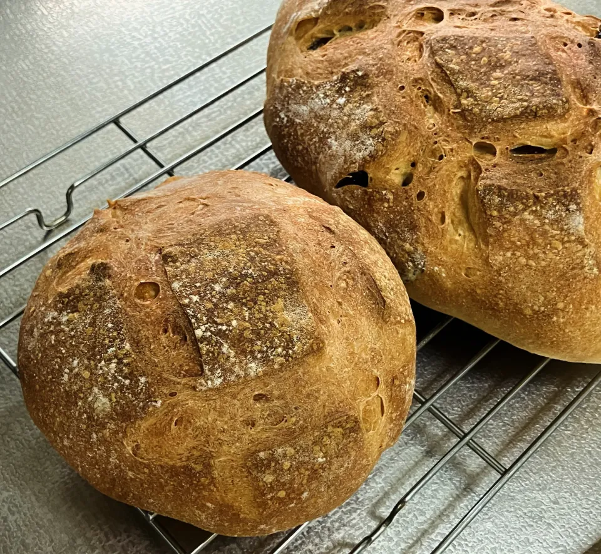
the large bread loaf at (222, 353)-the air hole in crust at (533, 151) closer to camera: The large bread loaf.
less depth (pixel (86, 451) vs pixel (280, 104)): Pixel (86, 451).
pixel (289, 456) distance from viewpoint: 463mm.
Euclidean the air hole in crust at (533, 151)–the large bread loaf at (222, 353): 195mm.
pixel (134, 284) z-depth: 470mm.
